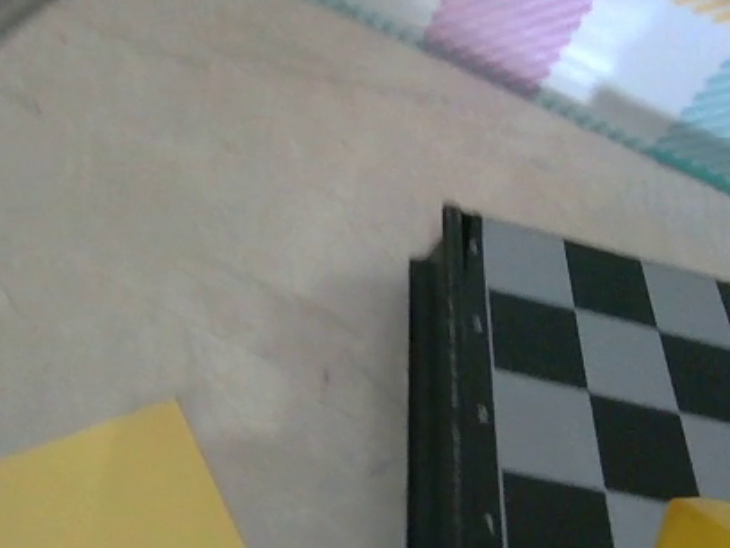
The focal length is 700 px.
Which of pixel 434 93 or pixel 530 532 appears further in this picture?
pixel 434 93

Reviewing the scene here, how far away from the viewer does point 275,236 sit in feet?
1.08

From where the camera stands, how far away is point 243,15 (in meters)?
0.43

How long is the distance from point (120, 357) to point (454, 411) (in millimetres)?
129

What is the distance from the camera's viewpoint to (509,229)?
323mm

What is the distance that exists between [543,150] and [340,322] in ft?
0.65

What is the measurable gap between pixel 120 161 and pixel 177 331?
98mm

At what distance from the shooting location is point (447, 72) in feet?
1.51

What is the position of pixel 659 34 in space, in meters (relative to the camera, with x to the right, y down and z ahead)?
(0.181, -0.148, 0.450)

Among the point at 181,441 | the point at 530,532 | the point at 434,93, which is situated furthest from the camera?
the point at 434,93

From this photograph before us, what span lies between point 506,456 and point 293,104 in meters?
0.23

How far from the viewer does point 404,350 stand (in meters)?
0.32

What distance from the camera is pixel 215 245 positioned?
31.5 cm

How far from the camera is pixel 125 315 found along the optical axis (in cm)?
27.9

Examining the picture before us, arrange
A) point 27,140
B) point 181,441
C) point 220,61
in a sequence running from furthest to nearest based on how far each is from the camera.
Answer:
1. point 220,61
2. point 27,140
3. point 181,441

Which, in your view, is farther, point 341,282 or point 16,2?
point 16,2

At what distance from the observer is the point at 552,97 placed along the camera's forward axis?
1.627 feet

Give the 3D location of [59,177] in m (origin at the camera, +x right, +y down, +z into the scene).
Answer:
(-0.140, -0.044, 0.309)

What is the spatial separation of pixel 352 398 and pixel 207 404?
60mm

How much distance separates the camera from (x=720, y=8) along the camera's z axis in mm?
431

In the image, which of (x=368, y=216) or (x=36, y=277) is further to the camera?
(x=368, y=216)

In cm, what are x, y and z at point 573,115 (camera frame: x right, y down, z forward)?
(14.4, -11.0, 50.1)

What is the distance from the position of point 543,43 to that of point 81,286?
0.34 meters
